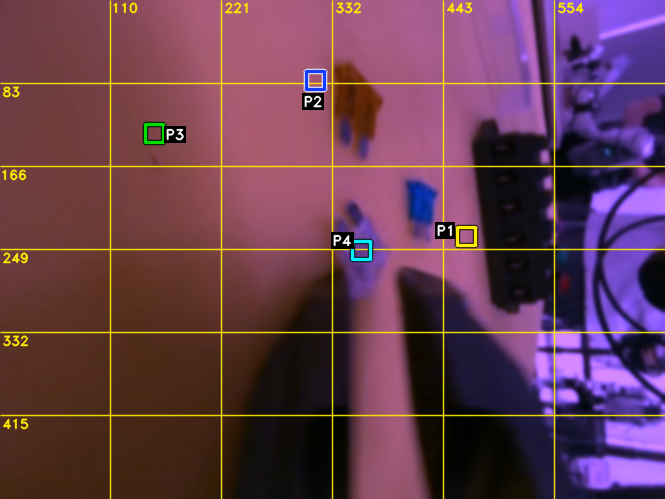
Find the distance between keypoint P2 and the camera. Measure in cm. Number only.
10
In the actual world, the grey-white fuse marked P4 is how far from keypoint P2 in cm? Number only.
4
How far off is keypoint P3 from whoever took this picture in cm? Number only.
6
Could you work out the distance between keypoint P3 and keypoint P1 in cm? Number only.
16
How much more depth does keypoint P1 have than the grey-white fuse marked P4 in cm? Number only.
10
